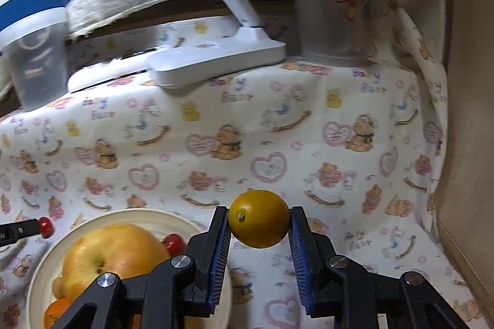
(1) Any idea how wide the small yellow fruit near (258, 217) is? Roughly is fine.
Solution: about 0.03 m
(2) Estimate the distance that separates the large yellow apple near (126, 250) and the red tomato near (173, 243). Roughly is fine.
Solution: about 0.08 m
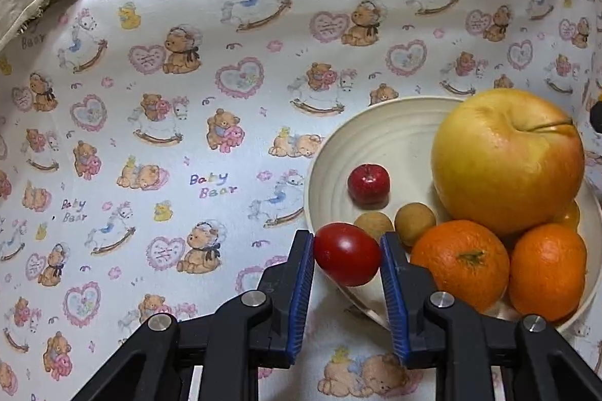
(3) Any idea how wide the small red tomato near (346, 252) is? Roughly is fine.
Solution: about 0.03 m
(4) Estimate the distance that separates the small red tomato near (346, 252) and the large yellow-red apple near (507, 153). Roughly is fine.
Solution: about 0.08 m
